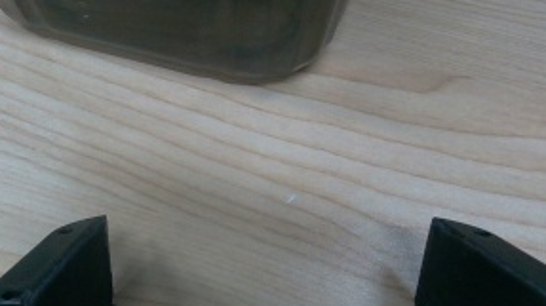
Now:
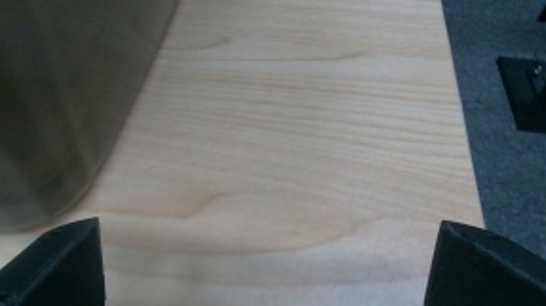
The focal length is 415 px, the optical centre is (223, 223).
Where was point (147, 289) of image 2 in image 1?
[392, 154]
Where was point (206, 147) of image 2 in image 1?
[437, 29]
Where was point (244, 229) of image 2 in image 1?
[489, 112]
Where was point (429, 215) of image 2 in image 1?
out of view
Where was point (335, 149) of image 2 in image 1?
out of view
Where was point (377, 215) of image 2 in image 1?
out of view
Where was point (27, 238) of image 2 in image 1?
[260, 91]
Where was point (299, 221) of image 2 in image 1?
out of view
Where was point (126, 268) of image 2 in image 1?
[367, 132]
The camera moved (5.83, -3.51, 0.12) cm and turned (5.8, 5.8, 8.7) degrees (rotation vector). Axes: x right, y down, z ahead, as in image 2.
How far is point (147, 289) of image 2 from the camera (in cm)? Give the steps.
Match in image 1: (392, 154)
Lens distortion: small
Without the rotation = (392, 154) rotated by (-5.8, -5.8, -8.7) degrees = (334, 178)
Disparity in x = 334 - 147 = 187 px
Pixels from centre = 334 - 223 = 111 px
Depth = (focal length * move right - pixels from centre * move ahead) / disparity = (415 * 5.83 - 111 * 0.12) / 187 = (2419.45 - 13.32) / 187 = 2406.13 / 187 = 12.9 cm
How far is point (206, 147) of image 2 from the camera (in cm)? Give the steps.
Match in image 1: (437, 29)
Lens distortion: small
Without the rotation = (437, 29) rotated by (-5.8, -5.8, -8.7) degrees = (353, 60)
Disparity in x = 353 - 206 = 147 px
Pixels from centre = 353 - 223 = 130 px
Depth = (focal length * move right - pixels from centre * move ahead) / disparity = (415 * 5.83 - 130 * 0.12) / 147 = (2419.45 - 15.6) / 147 = 2403.85 / 147 = 16.4 cm
